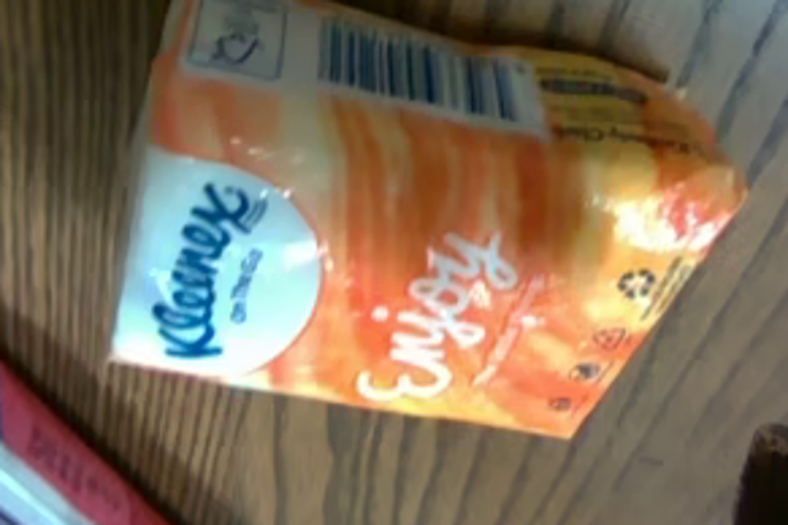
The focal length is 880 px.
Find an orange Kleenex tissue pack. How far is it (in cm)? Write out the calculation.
Pixel: (434, 209)
Opposite edges: (136, 159), (680, 284)
Apparent span = √((680 − 136)² + (284 − 159)²) = 558 px
Real span ≈ 6.9 cm
Depth = focal length × real span ÷ apparent span = 880 × 6.9 ÷ 558 = 10.9 cm
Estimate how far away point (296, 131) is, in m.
0.101
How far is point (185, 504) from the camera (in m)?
0.214
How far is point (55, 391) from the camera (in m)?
0.185
